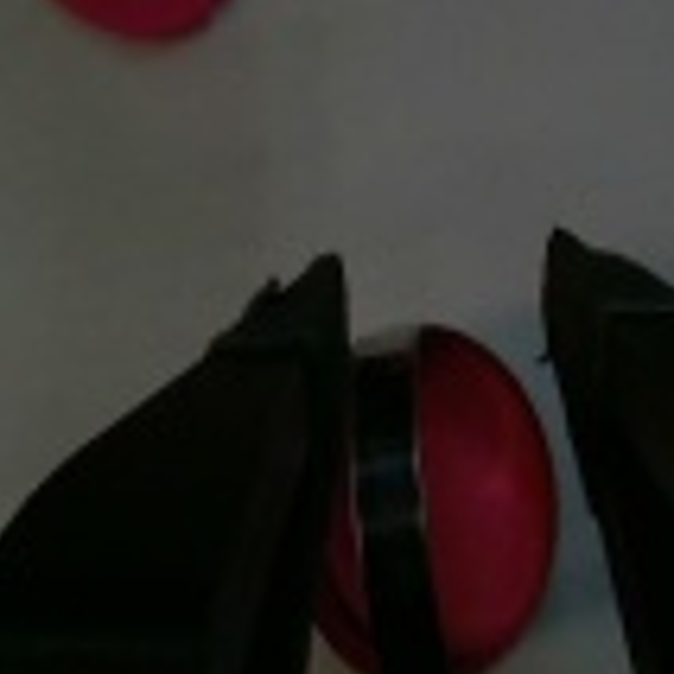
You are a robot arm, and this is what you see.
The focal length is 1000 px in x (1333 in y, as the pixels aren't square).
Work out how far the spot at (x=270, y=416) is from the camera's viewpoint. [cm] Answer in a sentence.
The spot at (x=270, y=416) appears at a camera distance of 9.9 centimetres.

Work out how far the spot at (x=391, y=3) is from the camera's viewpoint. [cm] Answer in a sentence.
The spot at (x=391, y=3) appears at a camera distance of 22.7 centimetres.

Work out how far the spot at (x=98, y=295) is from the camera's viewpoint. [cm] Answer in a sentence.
The spot at (x=98, y=295) appears at a camera distance of 23.6 centimetres.

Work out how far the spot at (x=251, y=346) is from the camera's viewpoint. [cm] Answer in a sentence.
The spot at (x=251, y=346) appears at a camera distance of 11.4 centimetres.

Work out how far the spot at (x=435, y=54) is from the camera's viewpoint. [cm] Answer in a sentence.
The spot at (x=435, y=54) appears at a camera distance of 22.4 centimetres.

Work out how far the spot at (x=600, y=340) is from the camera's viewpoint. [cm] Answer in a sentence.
The spot at (x=600, y=340) appears at a camera distance of 11.8 centimetres.

